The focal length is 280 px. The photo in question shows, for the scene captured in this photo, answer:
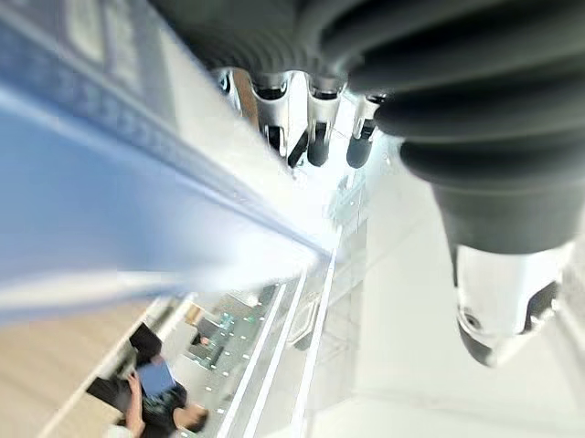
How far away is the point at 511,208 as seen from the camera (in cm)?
7.5

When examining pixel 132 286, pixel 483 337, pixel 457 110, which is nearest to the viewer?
pixel 457 110

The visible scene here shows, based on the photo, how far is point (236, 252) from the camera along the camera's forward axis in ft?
0.325

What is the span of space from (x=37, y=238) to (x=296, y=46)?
7.1cm

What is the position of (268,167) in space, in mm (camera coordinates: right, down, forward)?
(-11, -23, 99)

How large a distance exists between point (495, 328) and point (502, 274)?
3.9cm

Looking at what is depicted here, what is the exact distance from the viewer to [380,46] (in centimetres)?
5.3

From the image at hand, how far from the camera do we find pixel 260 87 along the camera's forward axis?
0.130 metres

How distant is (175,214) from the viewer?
0.244ft

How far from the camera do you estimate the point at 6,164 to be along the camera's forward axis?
4.4 centimetres

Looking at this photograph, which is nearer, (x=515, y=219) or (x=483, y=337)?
(x=515, y=219)

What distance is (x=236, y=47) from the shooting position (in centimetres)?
6.8

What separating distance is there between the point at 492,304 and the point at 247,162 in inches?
4.12

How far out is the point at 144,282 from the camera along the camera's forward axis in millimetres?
101

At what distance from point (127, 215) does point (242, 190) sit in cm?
3.0

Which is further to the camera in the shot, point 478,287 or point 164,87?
point 478,287

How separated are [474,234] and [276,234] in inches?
2.43

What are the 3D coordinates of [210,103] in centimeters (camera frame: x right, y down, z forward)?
(-2.2, -3.3, 7.2)

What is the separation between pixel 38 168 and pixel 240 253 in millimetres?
60

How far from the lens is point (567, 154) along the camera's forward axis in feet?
0.146

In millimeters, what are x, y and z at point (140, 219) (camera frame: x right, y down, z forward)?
(-40, -3, 71)

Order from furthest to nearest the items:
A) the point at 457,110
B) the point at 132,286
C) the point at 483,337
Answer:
1. the point at 483,337
2. the point at 132,286
3. the point at 457,110

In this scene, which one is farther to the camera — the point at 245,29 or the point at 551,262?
the point at 551,262
